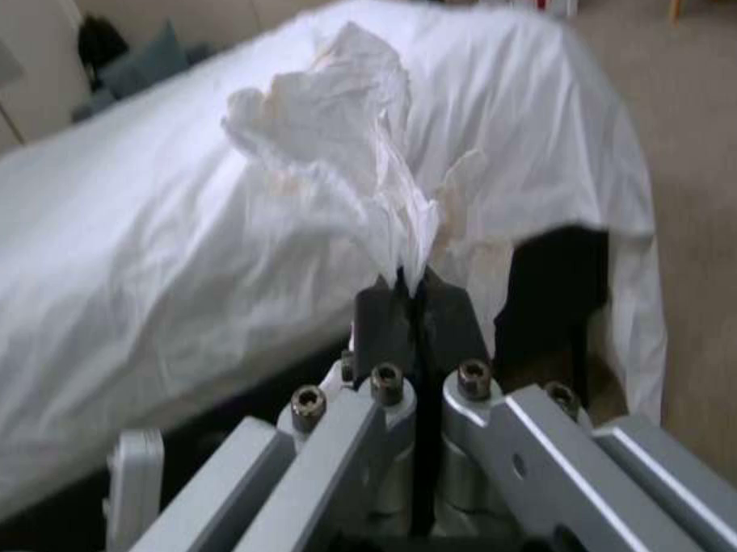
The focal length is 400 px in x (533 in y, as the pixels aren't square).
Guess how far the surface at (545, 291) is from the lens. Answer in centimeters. 59.8 cm
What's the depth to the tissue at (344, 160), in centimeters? 13.9 cm
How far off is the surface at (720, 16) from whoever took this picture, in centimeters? 159.6 cm
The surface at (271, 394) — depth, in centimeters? 52.9 cm
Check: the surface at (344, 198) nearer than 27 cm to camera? yes
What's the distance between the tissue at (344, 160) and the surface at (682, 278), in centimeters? 98.7 cm
